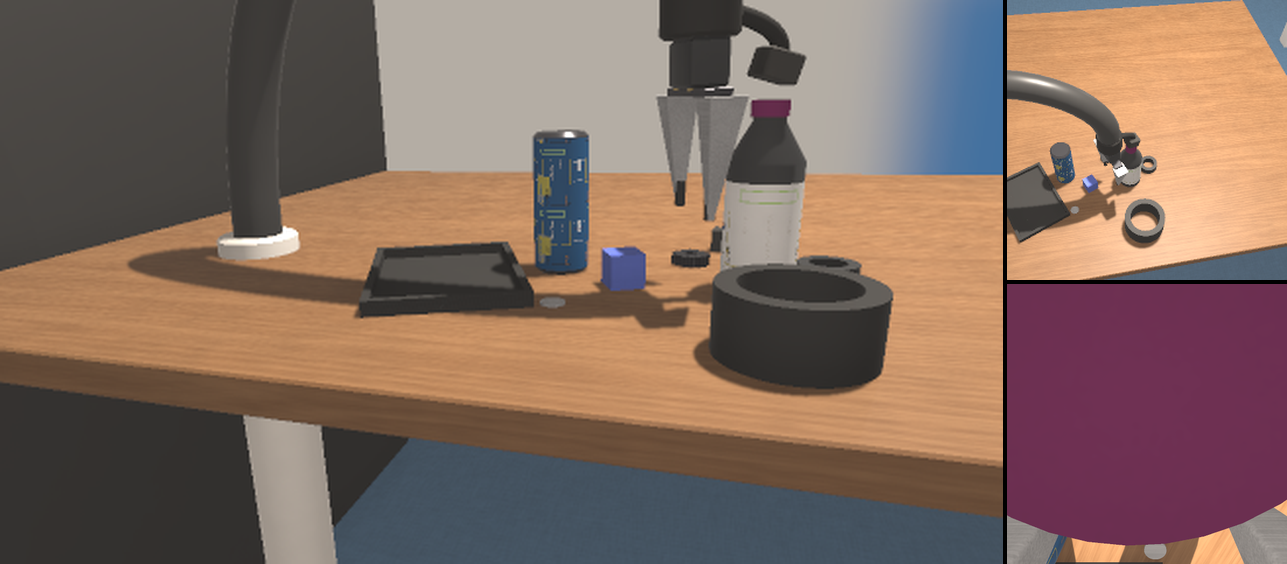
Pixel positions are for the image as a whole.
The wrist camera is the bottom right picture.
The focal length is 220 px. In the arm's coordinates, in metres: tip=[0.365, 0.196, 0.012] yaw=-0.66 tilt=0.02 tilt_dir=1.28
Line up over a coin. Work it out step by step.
Coin: at (1155, 551)
Going straight down, the gripper lands at: (1145, 432)
Offset right in the picture: about 0.010 m
Offset up in the picture: about -0.122 m
Picture right, in the arm's axes = (cos(yaw), sin(yaw)) = (cos(-0.66), sin(-0.66)) = (0.790, -0.613)
Picture up, in the arm's axes = (-sin(yaw), cos(yaw)) = (0.613, 0.790)
Move = offset right * picture right + offset up * picture up = 0.010 * (0.790, -0.613) + (-0.122) * (0.613, 0.790) = (-0.067, -0.103) m
Target = tip + move = (0.365, 0.196) + (-0.067, -0.103) = (0.298, 0.093) m
Length of the move = sqrt((-0.067)^2 + (-0.103)^2) = 0.123 m
Lined up before moving (within 0.02 m)? 0.123 >= 0.02, so no
